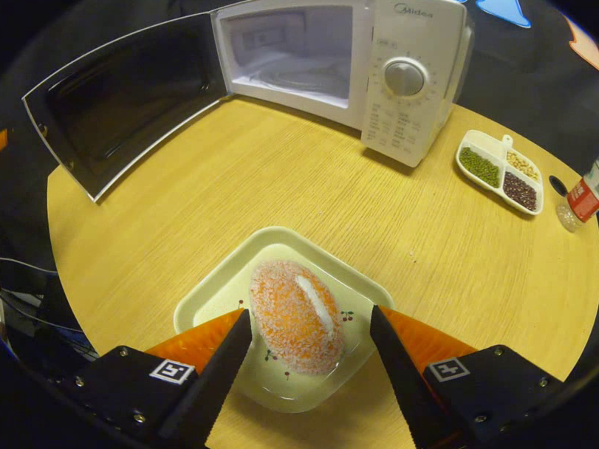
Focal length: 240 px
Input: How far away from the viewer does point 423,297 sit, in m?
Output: About 0.182 m
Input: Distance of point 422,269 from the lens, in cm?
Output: About 19.7 cm
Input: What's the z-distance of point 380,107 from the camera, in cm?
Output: About 20.4 cm
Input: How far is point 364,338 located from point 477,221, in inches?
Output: About 7.5 in
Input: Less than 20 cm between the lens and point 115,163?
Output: No
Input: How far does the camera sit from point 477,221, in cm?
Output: About 21.4 cm
